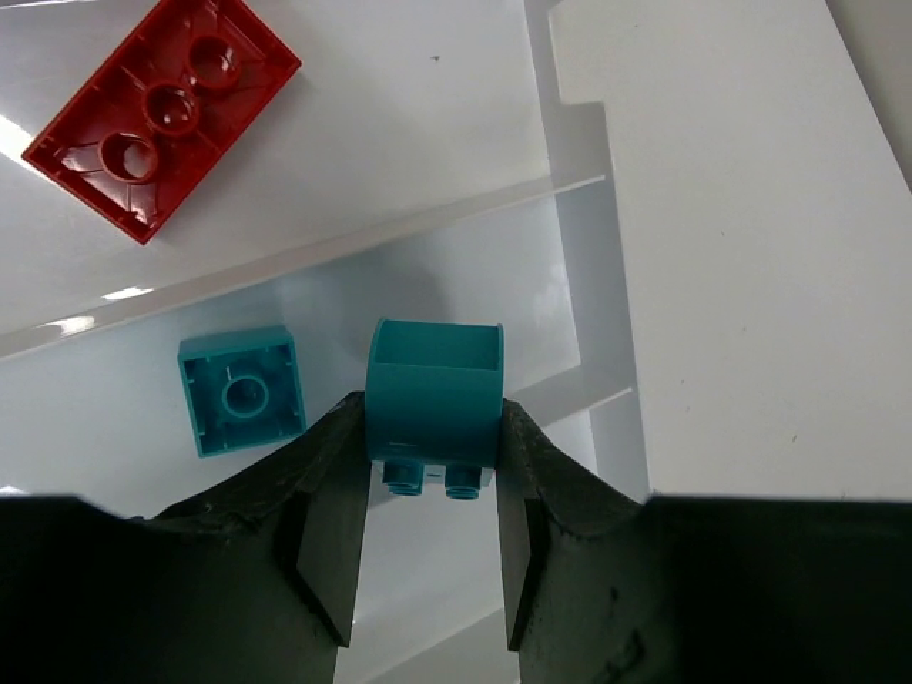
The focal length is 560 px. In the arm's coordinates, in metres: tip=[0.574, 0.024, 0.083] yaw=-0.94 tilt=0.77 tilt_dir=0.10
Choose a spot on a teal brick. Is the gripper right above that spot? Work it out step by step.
Teal brick: at (435, 388)
Going straight down, the gripper lands at: (433, 409)
Error right in the image ≈ -0.004 m
Error up in the image ≈ 0.010 m
Image right, in the arm's axes = (cos(yaw), sin(yaw)) = (cos(-0.94), sin(-0.94)) = (0.590, -0.808)
Image up, in the arm's axes = (-sin(yaw), cos(yaw)) = (0.808, 0.590)
Move = error right × image right + error up × image up = -0.004 × (0.590, -0.808) + 0.010 × (0.808, 0.590) = (0.006, 0.009) m
New position = tip + move = (0.574, 0.024) + (0.006, 0.009) = (0.580, 0.033) m
Distance to move = √(0.006² + 0.009²) = 0.011 m
Lined up (within 0.02 m)? 0.011 < 0.02, so yes
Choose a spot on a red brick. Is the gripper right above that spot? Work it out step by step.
Red brick: at (161, 114)
Going straight down, the gripper lands at: (433, 409)
Error right in the image ≈ -0.058 m
Error up in the image ≈ 0.075 m
Image right, in the arm's axes = (cos(yaw), sin(yaw)) = (cos(-0.94), sin(-0.94)) = (0.590, -0.808)
Image up, in the arm's axes = (-sin(yaw), cos(yaw)) = (0.808, 0.590)
Move = error right × image right + error up × image up = -0.058 × (0.590, -0.808) + 0.075 × (0.808, 0.590) = (0.026, 0.091) m
New position = tip + move = (0.574, 0.024) + (0.026, 0.091) = (0.600, 0.115) m
Distance to move = √(0.026² + 0.091²) = 0.095 m
Lined up (within 0.02 m)? 0.095 ≥ 0.02, so no
